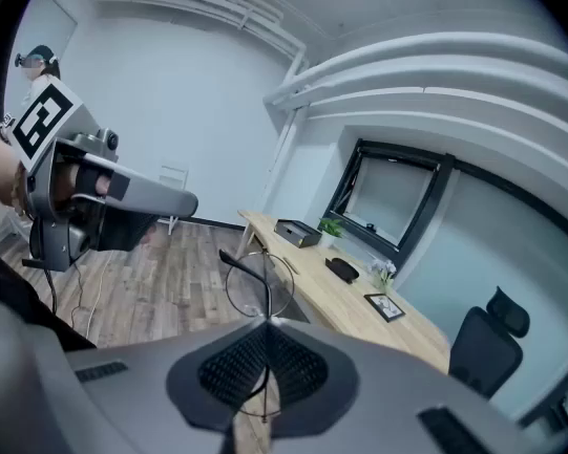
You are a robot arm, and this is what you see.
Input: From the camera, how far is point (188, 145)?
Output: Somewhere near 5.7 ft.
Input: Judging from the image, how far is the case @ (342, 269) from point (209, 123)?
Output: approx 7.3 ft
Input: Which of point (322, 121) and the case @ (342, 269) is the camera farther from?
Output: Farther: point (322, 121)
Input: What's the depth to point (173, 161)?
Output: 5.5 ft or so.
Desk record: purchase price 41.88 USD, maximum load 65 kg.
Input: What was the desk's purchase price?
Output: 41.88 USD
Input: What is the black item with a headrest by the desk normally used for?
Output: Sitting on
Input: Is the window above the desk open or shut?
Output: The window looks tilted slightly open.
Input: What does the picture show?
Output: A gripper holds a pair of thin-framed glasses in a room with a wooden desk, an office chair, white pipes and another hand-held gripper on the left.
